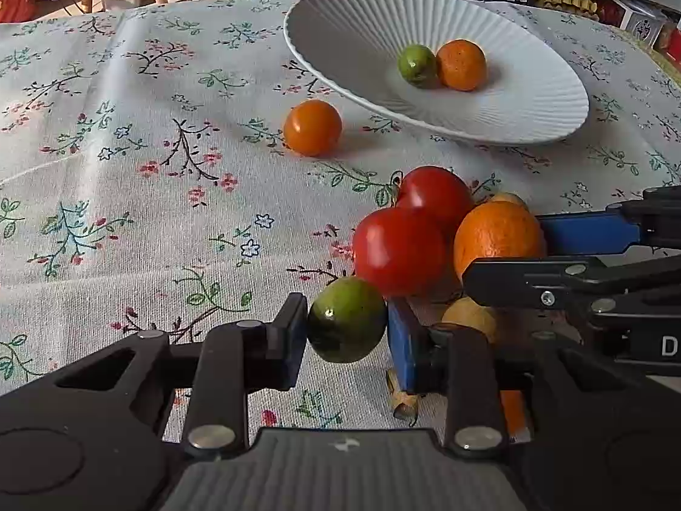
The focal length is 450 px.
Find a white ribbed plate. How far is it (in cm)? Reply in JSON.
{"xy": [347, 33], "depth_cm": 30.5}
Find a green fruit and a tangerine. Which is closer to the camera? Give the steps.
Green fruit: pixel (347, 316), depth ≈ 13.9 cm
Tangerine: pixel (462, 66), depth ≈ 28.9 cm
Depths: 13.9 < 28.9
Closer: green fruit
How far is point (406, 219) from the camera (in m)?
0.18
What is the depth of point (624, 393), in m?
0.06
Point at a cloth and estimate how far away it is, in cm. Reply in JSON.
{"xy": [87, 181], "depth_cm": 21.2}
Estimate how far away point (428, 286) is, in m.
0.19
